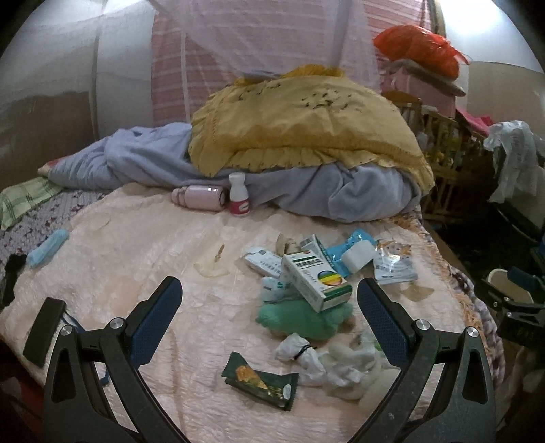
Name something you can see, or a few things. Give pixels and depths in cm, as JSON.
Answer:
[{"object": "rainbow circle", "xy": [330, 278], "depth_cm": 26.2}, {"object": "pink bedspread", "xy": [136, 259], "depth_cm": 37.3}, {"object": "pink flask", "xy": [201, 196], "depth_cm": 53.7}, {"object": "white bottle", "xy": [238, 194], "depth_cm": 52.1}, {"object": "green cloth", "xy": [300, 319], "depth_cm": 24.9}, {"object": "dark green snack wrapper", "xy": [261, 378], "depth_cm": 18.9}]

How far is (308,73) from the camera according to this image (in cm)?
52.1

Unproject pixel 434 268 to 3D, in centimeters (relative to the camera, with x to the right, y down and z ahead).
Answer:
(34.6, 9.6, 33.2)

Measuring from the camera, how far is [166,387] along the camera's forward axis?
17.4 cm

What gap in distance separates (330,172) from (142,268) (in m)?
0.457

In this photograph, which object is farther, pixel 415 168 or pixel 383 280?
pixel 415 168

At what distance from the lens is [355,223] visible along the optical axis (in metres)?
0.491

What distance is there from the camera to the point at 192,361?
0.216 metres

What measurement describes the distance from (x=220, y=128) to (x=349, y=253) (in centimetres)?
41.9

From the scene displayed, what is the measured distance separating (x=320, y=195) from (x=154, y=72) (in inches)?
64.64

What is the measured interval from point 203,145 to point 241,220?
0.735 feet

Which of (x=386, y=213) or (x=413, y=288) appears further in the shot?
(x=386, y=213)

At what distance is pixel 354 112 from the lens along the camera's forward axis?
1.473 feet

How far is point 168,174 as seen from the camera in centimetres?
57.6

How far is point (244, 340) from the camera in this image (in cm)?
25.7

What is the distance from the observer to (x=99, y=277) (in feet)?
1.037

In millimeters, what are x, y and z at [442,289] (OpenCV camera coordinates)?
(329, 128, 282)

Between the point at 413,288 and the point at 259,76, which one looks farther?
the point at 259,76
